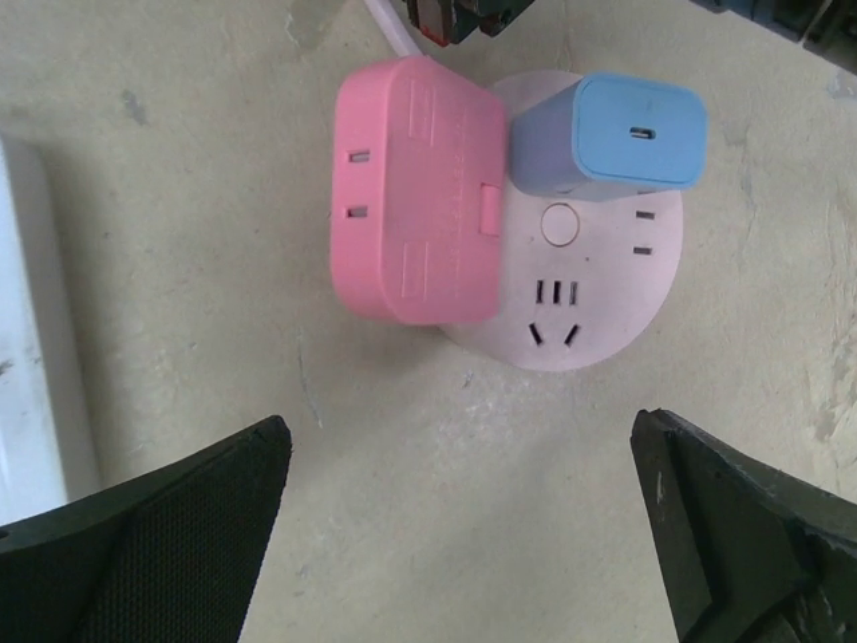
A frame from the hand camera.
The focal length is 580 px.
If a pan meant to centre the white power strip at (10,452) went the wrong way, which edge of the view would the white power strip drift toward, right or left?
left
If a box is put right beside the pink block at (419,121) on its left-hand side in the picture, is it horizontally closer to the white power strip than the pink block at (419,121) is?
yes
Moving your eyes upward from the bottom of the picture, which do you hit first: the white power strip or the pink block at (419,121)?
the white power strip
